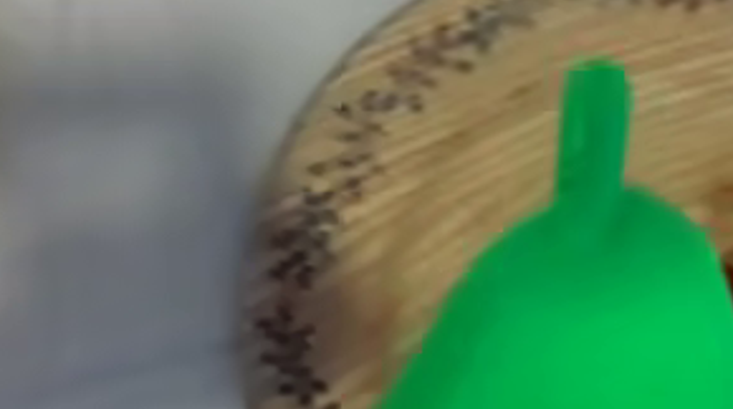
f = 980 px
What depth would a depth sensor at the camera report for the spot at pixel (104,59) (inches)? No need to be exact. Leave out the unit. 16
distance the spot at pixel (365,74) and the spot at pixel (398,253)
(in inches) No need to be exact. Leave out the unit. 3
Tell me how far into the scene the spot at pixel (365,74) sits, measured from the camera. (in inches) No need to be exact. Leave out the unit. 15
What's the distance to the spot at pixel (527,175) from the camera position (inches)? No need to be exact. Leave out the unit. 16
Guess how far the spot at pixel (398,253) is from the lens. (in inches) No need to be exact. Leave out the unit. 15
